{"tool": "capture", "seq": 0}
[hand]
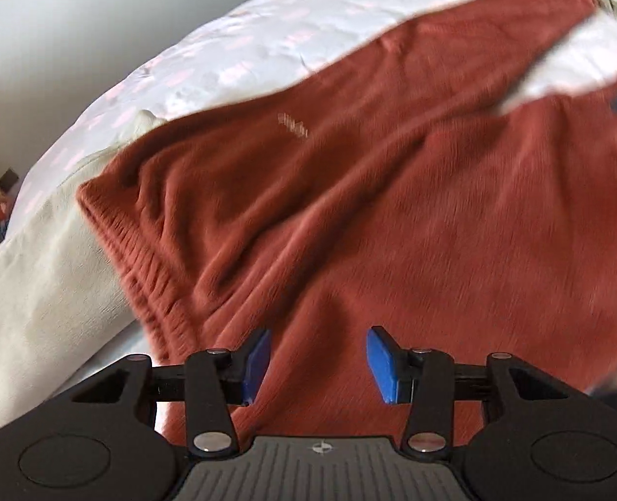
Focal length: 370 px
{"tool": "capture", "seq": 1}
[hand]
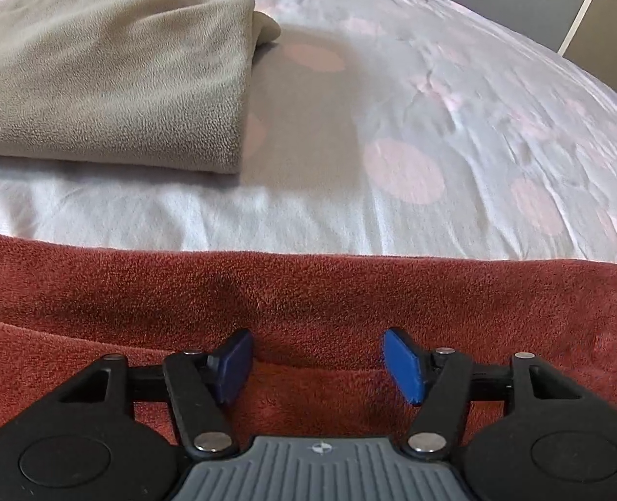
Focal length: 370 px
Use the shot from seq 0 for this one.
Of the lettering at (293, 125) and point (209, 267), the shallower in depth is point (209, 267).
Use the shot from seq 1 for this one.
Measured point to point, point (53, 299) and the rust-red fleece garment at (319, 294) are 0.13 m apart.
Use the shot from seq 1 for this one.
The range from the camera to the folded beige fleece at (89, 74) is 0.22 m.
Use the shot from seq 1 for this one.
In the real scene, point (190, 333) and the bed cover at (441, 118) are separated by 0.33 m, point to point.
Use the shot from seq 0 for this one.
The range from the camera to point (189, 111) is 0.56 m.
